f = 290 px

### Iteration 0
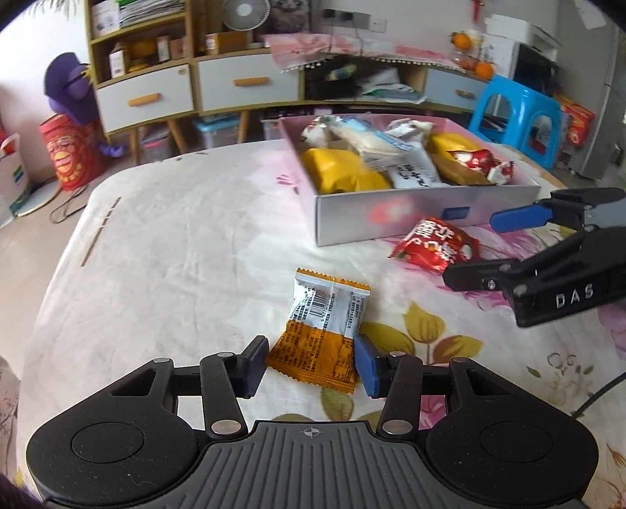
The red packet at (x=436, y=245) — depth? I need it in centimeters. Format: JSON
{"result_cm": 19.5}
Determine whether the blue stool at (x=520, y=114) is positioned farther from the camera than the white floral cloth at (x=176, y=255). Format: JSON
{"result": true}
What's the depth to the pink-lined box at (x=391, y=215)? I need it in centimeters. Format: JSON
{"result_cm": 22.0}

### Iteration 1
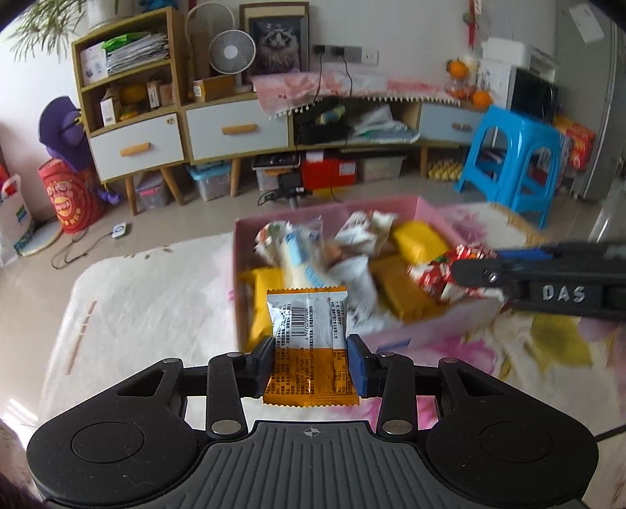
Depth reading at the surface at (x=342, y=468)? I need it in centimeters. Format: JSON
{"result_cm": 4.7}
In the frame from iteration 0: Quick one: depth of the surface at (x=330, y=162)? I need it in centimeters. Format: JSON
{"result_cm": 23.5}
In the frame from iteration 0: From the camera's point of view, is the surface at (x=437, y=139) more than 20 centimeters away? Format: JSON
{"result": true}
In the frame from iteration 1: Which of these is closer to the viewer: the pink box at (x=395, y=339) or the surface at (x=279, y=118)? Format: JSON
{"result": "pink box at (x=395, y=339)"}
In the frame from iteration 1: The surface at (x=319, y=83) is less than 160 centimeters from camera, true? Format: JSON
{"result": true}
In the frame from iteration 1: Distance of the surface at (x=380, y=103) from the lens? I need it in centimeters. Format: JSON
{"result_cm": 106.6}
